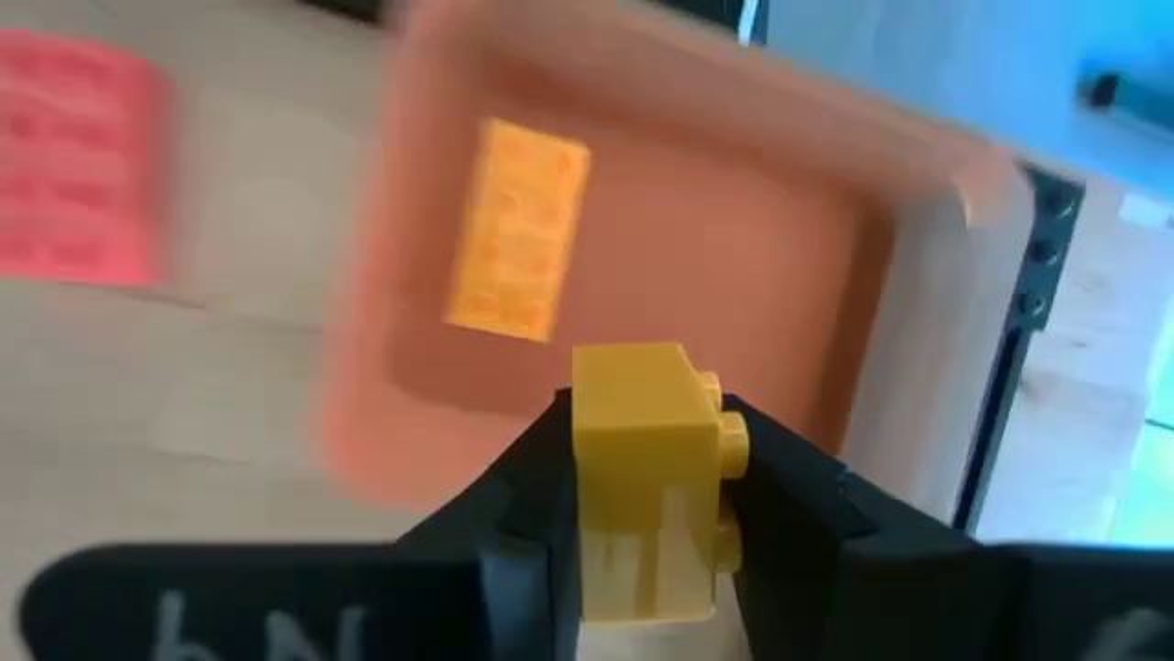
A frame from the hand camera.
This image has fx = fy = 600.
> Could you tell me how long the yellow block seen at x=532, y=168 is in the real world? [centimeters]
7.3 cm
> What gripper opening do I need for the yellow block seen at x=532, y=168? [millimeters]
38 mm
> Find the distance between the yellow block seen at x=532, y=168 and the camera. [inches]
8.5 in
